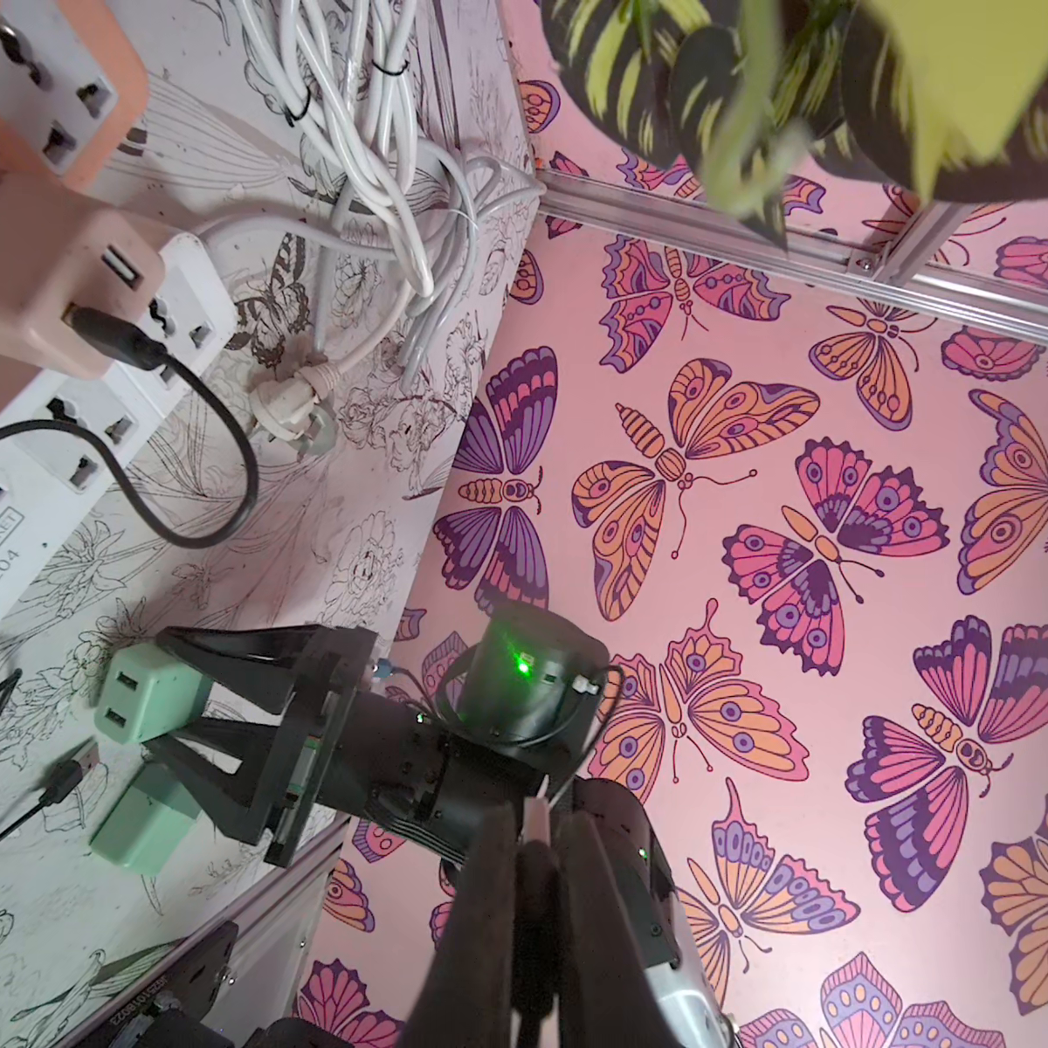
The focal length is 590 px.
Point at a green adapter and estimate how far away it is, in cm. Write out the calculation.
Position in the image: (137, 694)
Edge pixels: (107, 675), (184, 724)
Size in pixels = √((184 - 107)² + (724 - 675)²) = 91 px
True size ≈ 4.6 cm
Distance from the camera = focal length × true size / size in pixels = 590 × 4.6 / 91 = 29.8 cm
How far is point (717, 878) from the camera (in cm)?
62.3
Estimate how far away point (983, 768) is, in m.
0.593
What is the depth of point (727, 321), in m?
0.683
